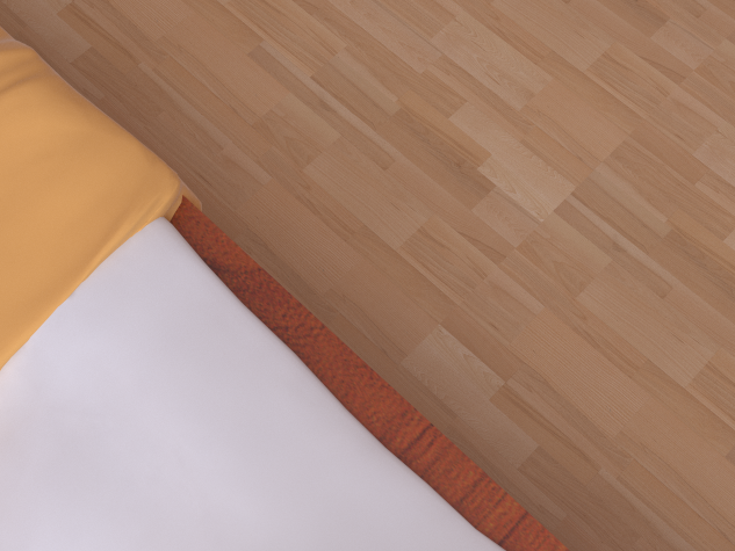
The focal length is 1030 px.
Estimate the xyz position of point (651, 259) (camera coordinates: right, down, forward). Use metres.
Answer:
(0.36, -0.02, 1.28)

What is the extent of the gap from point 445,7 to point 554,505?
2.31ft

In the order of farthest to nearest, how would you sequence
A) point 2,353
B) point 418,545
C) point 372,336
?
point 372,336
point 2,353
point 418,545

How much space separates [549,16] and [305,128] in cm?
38

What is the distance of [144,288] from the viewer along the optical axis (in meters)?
0.95

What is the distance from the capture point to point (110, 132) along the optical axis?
1.00 m

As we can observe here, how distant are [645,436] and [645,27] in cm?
58

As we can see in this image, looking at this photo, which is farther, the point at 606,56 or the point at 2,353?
the point at 606,56

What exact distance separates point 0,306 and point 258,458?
27 centimetres

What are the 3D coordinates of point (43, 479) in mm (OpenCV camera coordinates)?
(-273, 172, 880)

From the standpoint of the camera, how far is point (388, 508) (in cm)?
87

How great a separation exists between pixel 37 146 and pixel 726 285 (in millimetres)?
816

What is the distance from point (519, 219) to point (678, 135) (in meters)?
0.25

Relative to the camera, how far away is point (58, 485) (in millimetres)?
878

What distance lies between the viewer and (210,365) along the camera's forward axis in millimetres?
918

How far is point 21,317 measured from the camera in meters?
0.93

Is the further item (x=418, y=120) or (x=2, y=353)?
(x=418, y=120)

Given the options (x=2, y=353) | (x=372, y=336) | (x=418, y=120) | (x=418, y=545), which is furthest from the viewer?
(x=418, y=120)

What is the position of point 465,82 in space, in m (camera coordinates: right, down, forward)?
(0.13, -0.26, 1.39)

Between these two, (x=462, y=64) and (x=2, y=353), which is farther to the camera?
(x=462, y=64)

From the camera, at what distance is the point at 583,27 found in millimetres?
1422

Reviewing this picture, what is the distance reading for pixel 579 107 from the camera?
1.37m

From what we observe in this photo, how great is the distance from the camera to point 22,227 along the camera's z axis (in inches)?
37.7
